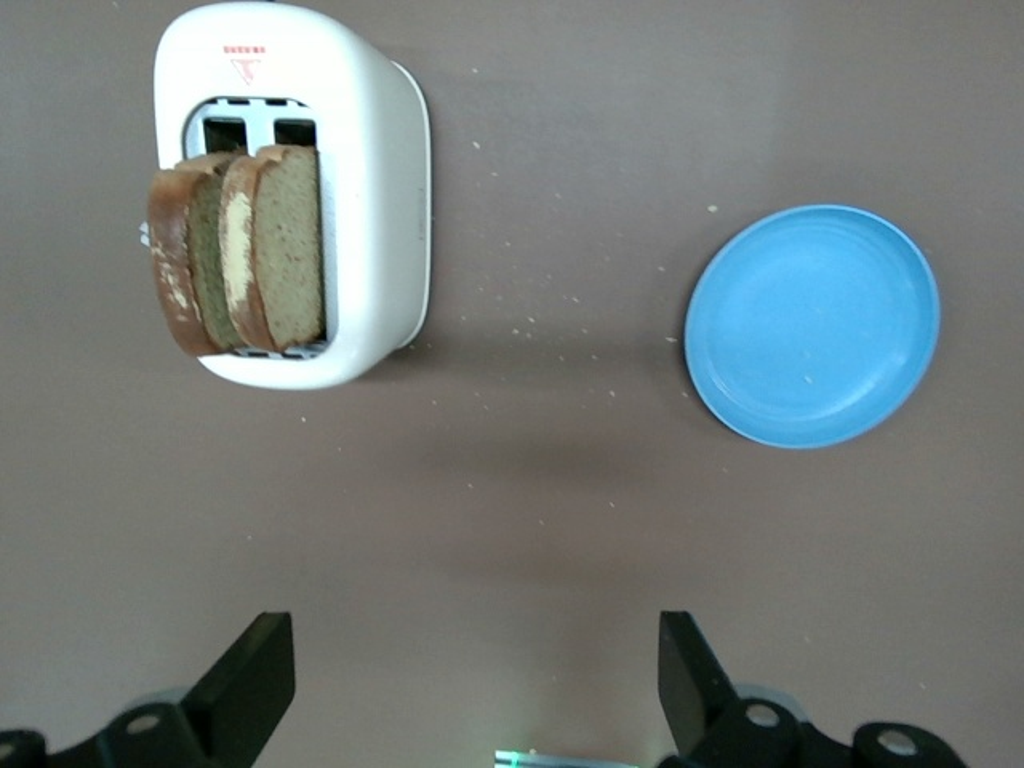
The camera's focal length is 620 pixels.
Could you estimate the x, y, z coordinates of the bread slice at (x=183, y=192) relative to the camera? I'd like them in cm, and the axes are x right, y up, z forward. -16.3, 9.7, 29.9
